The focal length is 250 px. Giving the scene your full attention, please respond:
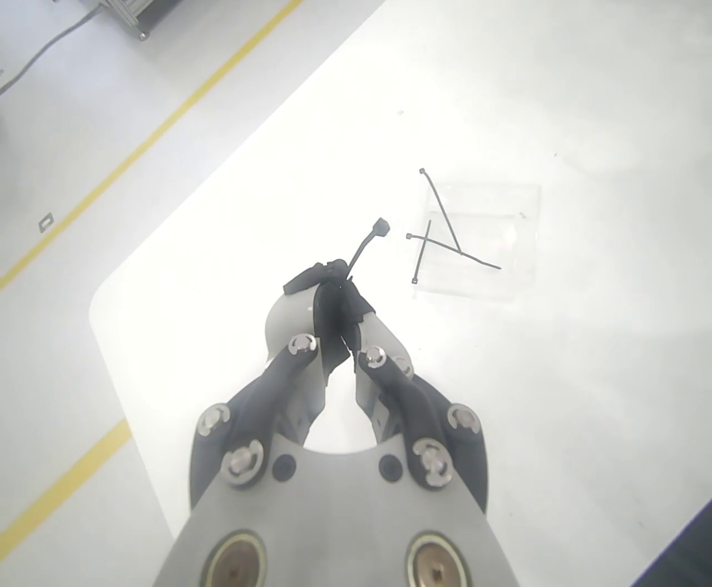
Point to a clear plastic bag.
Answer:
(513, 211)

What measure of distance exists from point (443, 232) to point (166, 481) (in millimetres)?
412

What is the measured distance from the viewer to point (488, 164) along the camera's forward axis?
278 mm

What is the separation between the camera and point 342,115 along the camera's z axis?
361mm

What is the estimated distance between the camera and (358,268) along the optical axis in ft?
0.933

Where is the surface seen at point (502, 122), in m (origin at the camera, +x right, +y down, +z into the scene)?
(0.186, -0.196, 0.288)

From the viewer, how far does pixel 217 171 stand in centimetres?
40.8

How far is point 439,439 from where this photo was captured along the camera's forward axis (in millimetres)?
66

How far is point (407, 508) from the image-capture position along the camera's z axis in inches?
2.12

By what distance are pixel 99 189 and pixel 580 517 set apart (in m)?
2.519

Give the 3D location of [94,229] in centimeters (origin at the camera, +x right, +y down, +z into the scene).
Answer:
(-158.5, -39.8, 158.3)

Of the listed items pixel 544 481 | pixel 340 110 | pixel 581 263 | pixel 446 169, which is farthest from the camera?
pixel 340 110

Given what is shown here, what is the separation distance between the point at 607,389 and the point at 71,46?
13.916ft

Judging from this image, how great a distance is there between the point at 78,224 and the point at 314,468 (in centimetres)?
240.3

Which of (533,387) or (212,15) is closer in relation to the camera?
(533,387)

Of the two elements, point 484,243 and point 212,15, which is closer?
point 484,243

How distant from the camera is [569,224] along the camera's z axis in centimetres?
23.7

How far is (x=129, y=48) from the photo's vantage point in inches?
81.23
